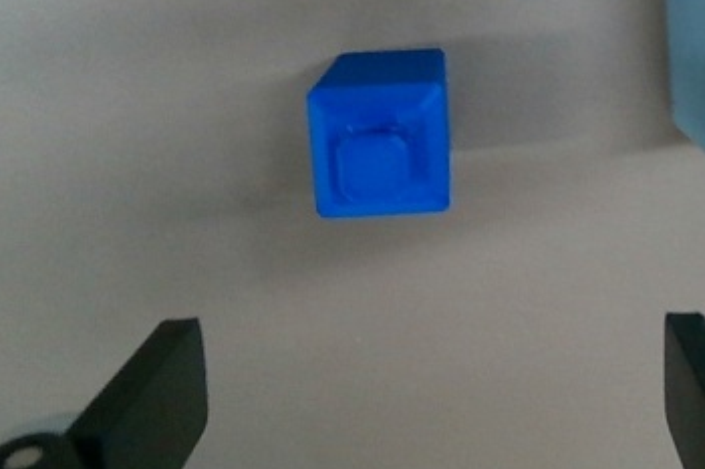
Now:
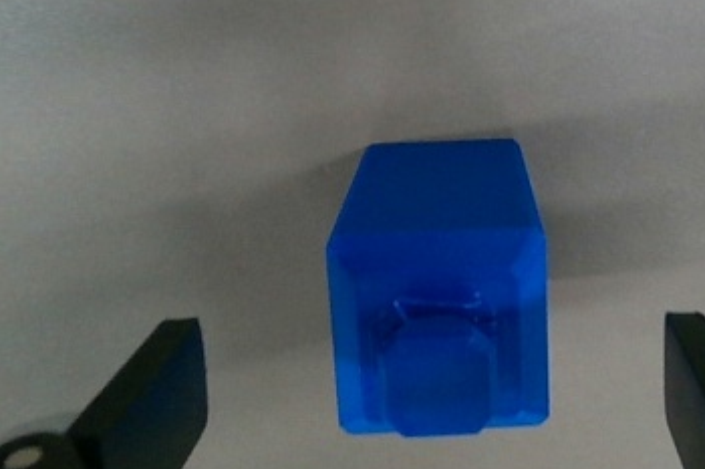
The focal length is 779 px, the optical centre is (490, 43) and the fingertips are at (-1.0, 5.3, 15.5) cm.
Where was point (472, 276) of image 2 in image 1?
[396, 110]
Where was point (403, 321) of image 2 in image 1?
[352, 134]
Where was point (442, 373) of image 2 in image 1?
[375, 161]
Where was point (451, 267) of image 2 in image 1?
[384, 106]
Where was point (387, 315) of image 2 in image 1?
[343, 132]
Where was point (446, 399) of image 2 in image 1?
[378, 179]
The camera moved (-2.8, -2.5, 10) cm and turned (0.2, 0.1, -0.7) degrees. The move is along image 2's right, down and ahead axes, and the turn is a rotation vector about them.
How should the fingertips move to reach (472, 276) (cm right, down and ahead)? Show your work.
Match in image 1: (396, 110)
Lens distortion: small
Corrected for the turn = (396, 110) rotated by (-0.2, -0.1, 0.7) degrees = (394, 112)
Parallax in y = 112 - 276 = -164 px
Pixels from centre = 112 - 43 = 69 px
Depth = (focal length * move down - pixels from centre * move ahead) / parallax = (779 * (-2.5) - 69 * 10) / (-164) = (-1947.5 - 690) / (-164) = -2637.5 / (-164) = 16.1 cm
Right of the camera = (x - centre x) * depth / focal length = (472 - 490) * 16.1 / 779 = -0.4 cm
Down from the camera = (y - centre y) * depth / focal length = (276 - 43) * 16.1 / 779 = 4.8 cm
Offset = (right, down, depth) - fingertips = (-0.4, 4.8, 16.1) - (-1.0, 5.3, 15.5) = (0.6, -0.5, 0.6) cm
Between the fingers? maybe
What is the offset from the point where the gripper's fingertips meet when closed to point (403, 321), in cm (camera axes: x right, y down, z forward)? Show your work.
Match in image 1: (352, 134)
Lens distortion: small
Corrected for the turn = (352, 134) rotated by (-0.2, -0.1, 0.7) degrees = (349, 135)
Parallax in y = 135 - 321 = -186 px
Pixels from centre = 135 - 43 = 92 px
Depth = (focal length * move down - pixels from centre * move ahead) / parallax = (779 * (-2.5) - 92 * 10) / (-186) = (-1947.5 - 920) / (-186) = -2867.5 / (-186) = 15.4 cm
Right of the camera = (x - centre x) * depth / focal length = (403 - 490) * 15.4 / 779 = -1.7 cm
Down from the camera = (y - centre y) * depth / focal length = (321 - 43) * 15.4 / 779 = 5.5 cm
Offset = (right, down, depth) - fingertips = (-1.7, 5.5, 15.4) - (-1.0, 5.3, 15.5) = (-0.7, 0.2, -0.1) cm
Between the fingers? yes
